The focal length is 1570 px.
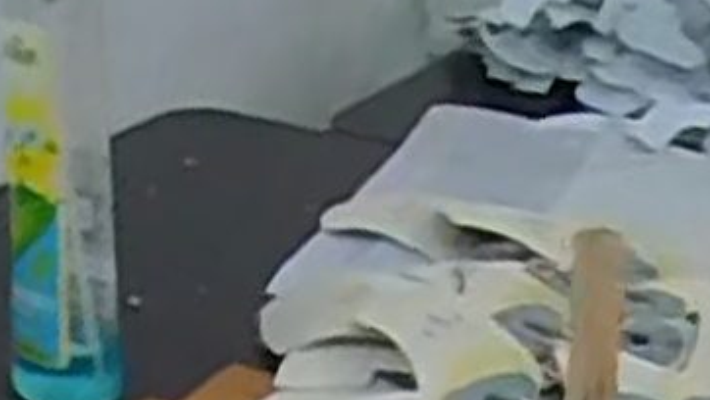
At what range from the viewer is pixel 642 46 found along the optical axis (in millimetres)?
1060

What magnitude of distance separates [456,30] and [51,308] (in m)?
0.639

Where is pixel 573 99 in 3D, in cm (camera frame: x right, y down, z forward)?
(14.5, -6.7, 106.6)

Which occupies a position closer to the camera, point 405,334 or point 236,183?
point 405,334

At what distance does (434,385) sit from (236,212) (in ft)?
0.986

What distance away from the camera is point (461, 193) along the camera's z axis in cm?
82.7

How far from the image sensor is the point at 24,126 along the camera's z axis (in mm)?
597

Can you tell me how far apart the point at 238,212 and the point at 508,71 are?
290mm

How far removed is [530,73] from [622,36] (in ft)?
0.216

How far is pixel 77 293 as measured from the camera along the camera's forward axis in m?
0.625

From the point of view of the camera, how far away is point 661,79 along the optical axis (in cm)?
102.6

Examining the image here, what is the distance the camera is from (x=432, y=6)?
1.218m

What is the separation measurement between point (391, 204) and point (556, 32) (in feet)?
1.046

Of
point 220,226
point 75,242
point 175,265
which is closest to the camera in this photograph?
point 75,242

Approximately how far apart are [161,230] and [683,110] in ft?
1.198

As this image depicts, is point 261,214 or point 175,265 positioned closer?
point 175,265

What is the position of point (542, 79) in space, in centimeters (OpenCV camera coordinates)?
(12.8, -8.2, 109.3)

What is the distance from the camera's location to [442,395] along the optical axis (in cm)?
59.8

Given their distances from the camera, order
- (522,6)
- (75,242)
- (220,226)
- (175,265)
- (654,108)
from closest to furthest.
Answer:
(75,242) → (175,265) → (220,226) → (654,108) → (522,6)

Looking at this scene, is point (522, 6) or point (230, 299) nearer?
point (230, 299)

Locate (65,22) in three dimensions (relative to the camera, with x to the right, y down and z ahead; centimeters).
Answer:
(-11.0, -6.8, 59.3)

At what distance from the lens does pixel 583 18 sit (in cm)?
109.1

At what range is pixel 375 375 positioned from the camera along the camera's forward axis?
2.085ft
